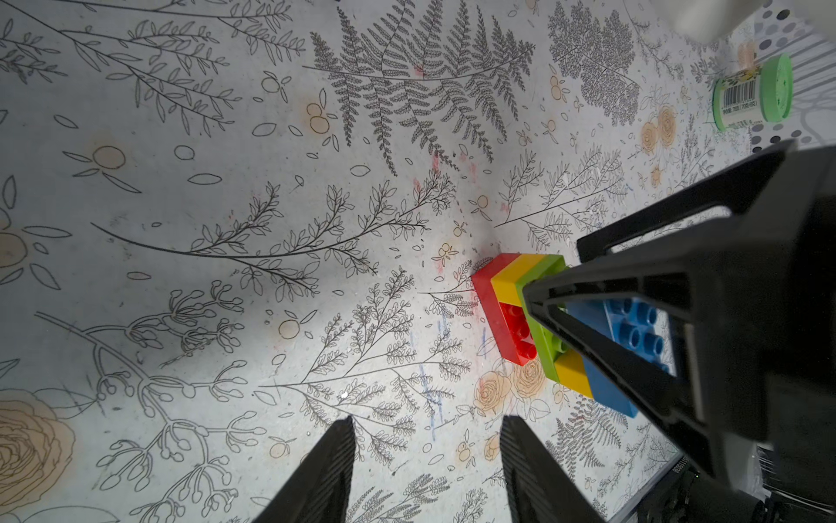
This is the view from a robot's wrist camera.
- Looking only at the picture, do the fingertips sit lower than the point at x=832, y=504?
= no
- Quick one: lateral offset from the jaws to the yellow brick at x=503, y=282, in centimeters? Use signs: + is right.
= 4.6
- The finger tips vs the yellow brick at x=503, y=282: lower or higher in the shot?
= lower
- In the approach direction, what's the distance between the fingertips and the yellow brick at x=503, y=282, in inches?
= 3.3
